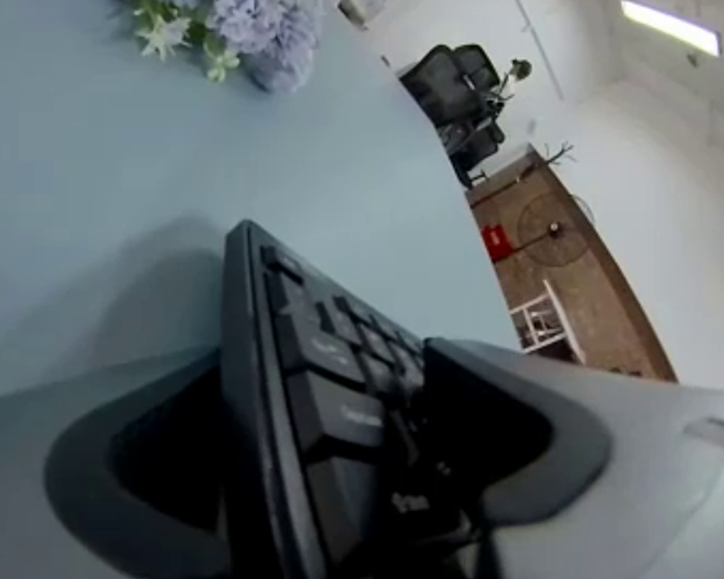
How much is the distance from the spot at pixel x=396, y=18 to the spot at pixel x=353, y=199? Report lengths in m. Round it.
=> Around 3.94 meters.
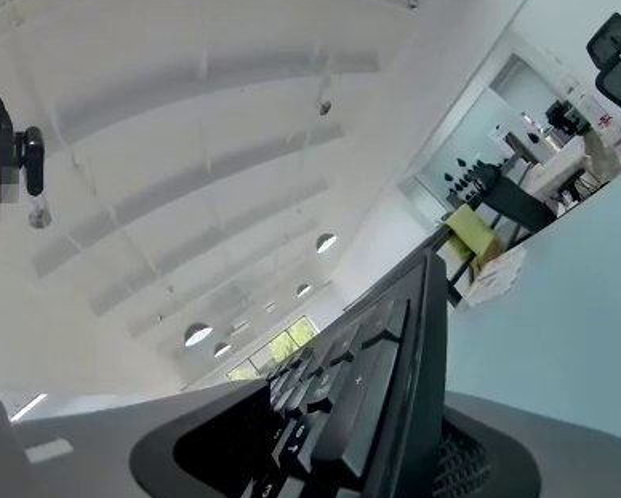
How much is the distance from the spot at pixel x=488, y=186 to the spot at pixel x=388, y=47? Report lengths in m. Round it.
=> Around 2.05 meters.
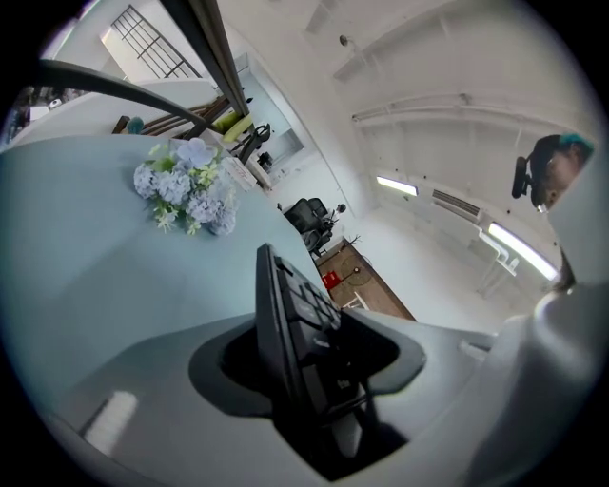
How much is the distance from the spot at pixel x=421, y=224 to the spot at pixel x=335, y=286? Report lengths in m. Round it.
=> Around 2.93 meters.
